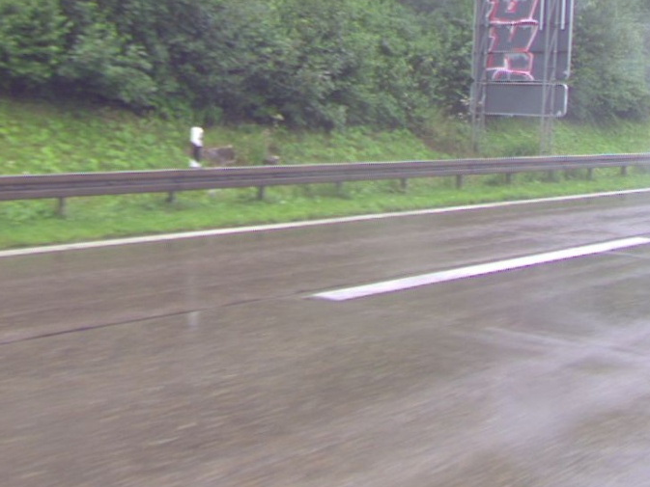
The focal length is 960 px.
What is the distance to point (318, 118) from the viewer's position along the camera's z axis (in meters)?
23.0

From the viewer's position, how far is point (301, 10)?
22677mm

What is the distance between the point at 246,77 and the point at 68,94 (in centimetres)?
464

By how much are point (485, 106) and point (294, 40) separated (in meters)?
6.77

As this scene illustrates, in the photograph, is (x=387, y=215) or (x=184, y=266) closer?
(x=184, y=266)

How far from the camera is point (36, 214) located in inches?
465

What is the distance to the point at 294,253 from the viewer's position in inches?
426

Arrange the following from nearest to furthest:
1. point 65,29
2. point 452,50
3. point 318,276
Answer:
point 318,276
point 65,29
point 452,50

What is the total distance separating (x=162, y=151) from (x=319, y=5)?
698cm

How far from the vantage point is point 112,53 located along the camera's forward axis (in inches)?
711

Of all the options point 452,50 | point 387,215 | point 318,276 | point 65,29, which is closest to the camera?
point 318,276

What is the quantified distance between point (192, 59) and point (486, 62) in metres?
9.31

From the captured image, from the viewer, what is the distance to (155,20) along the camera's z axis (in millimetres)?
19141

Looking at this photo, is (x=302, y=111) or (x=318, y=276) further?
(x=302, y=111)

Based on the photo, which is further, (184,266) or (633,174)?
(633,174)

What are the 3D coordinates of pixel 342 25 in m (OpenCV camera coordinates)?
(0.42, -5.05, 23.33)

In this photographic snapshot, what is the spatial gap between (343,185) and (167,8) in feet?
17.6

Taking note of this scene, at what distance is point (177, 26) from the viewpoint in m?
19.6

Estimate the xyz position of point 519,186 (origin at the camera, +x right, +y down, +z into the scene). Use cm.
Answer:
(382, -118, 2077)

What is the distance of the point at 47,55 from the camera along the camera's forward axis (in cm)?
1691

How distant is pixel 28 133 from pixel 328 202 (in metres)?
5.25

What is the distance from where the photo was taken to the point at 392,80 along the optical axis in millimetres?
25615

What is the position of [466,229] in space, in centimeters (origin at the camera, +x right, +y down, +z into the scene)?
(185, -20, 1380)
